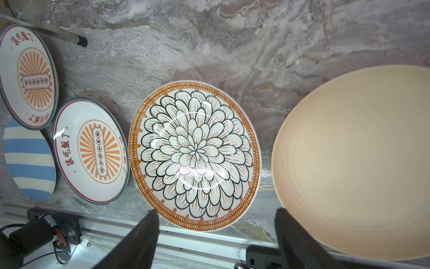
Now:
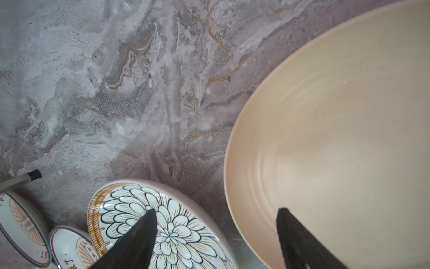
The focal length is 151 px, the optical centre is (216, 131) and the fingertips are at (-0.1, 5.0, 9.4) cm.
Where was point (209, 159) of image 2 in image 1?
[266, 108]
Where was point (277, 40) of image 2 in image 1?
[361, 57]
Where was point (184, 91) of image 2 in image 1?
[280, 52]
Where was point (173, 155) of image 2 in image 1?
[239, 91]
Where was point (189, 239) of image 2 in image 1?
[213, 159]
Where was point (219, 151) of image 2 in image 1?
[278, 106]
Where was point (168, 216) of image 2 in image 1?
[206, 134]
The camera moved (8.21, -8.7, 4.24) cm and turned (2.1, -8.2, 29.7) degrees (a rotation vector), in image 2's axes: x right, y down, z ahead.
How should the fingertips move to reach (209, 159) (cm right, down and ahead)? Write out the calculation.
Match in image 1: (266, 108)
Lens distortion: small
With the camera's turn undone = (266, 108) rotated by (-2.1, 8.2, -29.7) degrees = (272, 84)
Disparity in y = 84 - 159 = -75 px
Pixels from centre = 84 - 131 = -47 px
Depth = (focal length · move down - pixels from centre · move ahead) / disparity = (151 · (-8.7) - (-47) · 4.24) / (-75) = (-1313.7 - (-199.28)) / (-75) = -1114.42 / (-75) = 14.9 cm
Right of the camera = (x - centre x) · depth / focal length = (209 - 216) · 14.9 / 151 = -0.7 cm
Down from the camera = (y - centre y) · depth / focal length = (159 - 131) · 14.9 / 151 = 2.8 cm
Offset = (right, down, depth) - fingertips = (-0.7, 2.8, 14.9) - (-0.1, 5.0, 9.4) = (-0.6, -2.2, 5.5) cm
Is that point where the fingertips would close? no
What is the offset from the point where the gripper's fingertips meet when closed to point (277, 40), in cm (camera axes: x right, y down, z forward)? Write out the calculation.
Match in image 1: (361, 57)
Lens distortion: small, but non-square pixels can throw off triangulation
Estimated depth ≈ 11.1 cm
Right of the camera ≈ 4.5 cm
Down from the camera ≈ -6.2 cm
Offset = (right, down, depth) - fingertips = (4.5, -6.2, 11.1) - (-0.1, 5.0, 9.4) = (4.6, -11.2, 1.7) cm
Is that point where the fingertips would close? no
